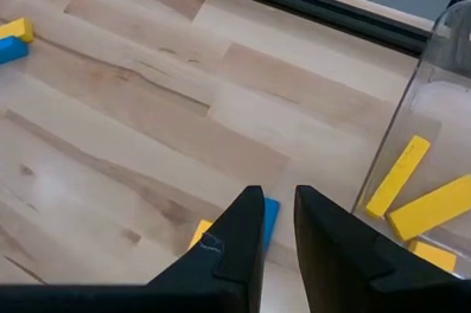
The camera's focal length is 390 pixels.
left or right the yellow block at (419, 146): right
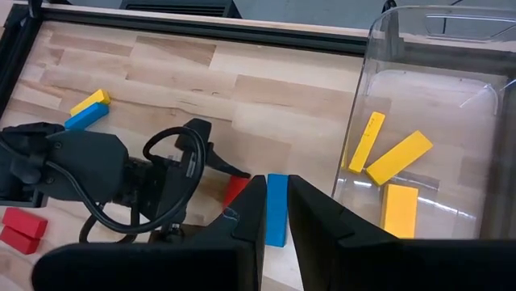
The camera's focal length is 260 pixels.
left or right the yellow block at (409, 149): right
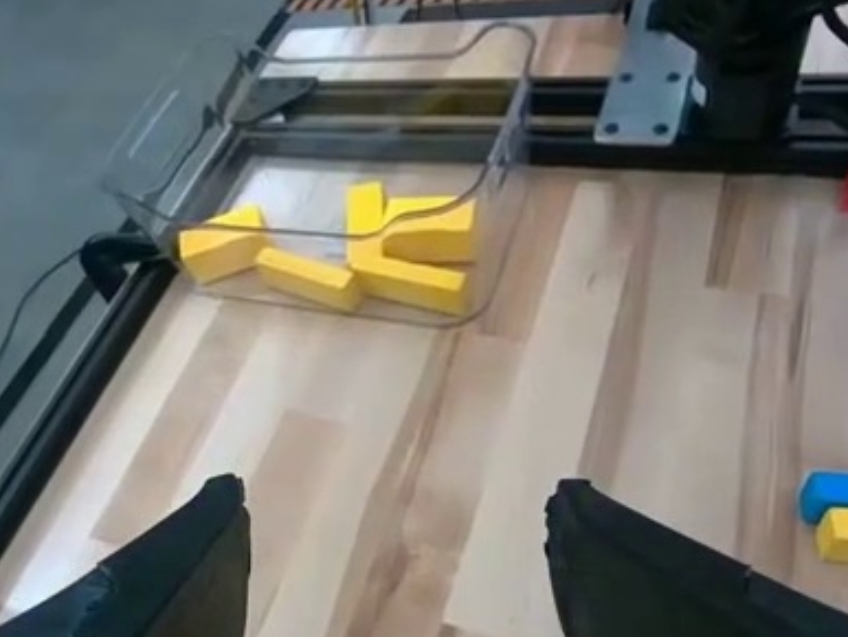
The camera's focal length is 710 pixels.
left or right the small rectangular blue block at (835, 488): right
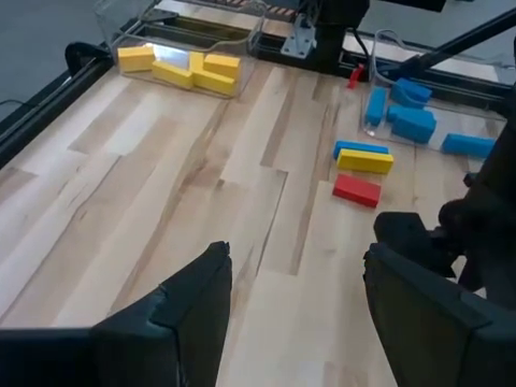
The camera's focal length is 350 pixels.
left or right the yellow block at (356, 160): right
